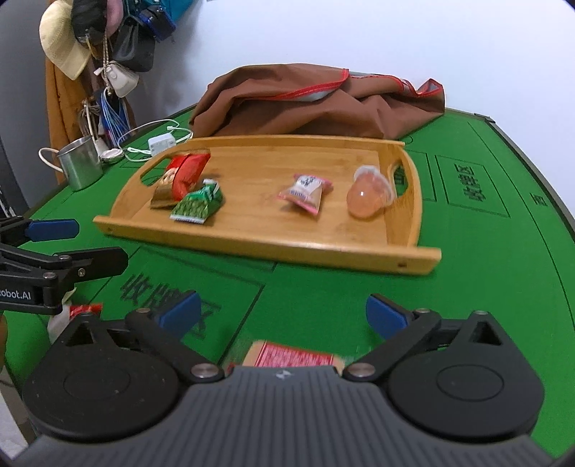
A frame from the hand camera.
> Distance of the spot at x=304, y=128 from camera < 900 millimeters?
yes
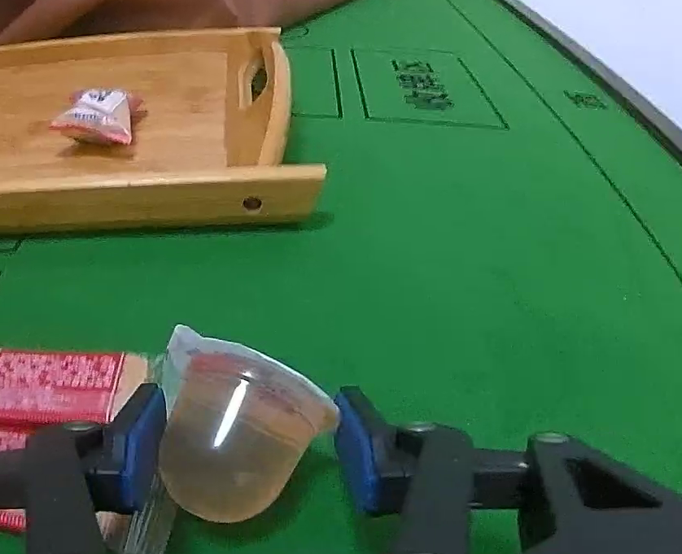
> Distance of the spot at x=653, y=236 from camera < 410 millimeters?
yes
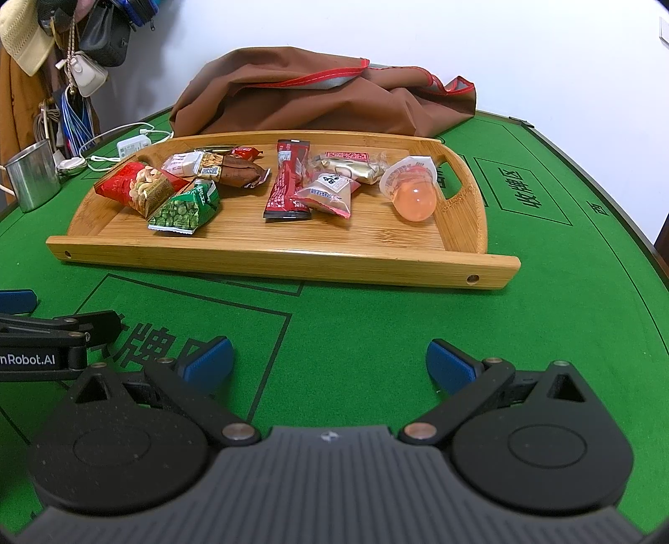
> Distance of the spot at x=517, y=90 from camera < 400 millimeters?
no
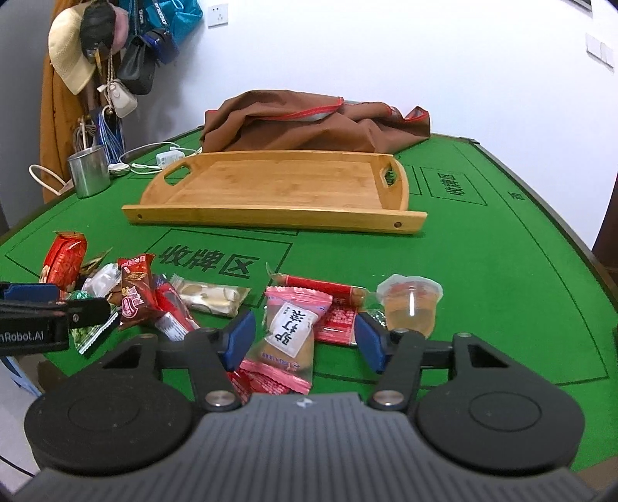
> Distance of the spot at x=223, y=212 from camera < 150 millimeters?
no
